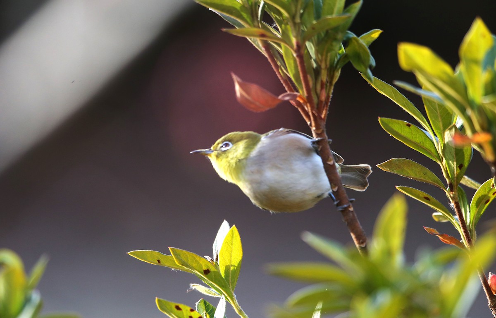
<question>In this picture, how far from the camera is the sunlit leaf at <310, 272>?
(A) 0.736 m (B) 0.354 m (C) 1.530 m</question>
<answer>B</answer>
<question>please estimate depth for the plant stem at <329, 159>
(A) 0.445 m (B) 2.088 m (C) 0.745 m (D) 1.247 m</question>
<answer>A</answer>
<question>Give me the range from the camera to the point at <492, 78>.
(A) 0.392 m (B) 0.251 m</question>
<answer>A</answer>
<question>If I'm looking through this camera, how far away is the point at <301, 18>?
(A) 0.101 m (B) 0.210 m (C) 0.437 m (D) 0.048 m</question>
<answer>C</answer>
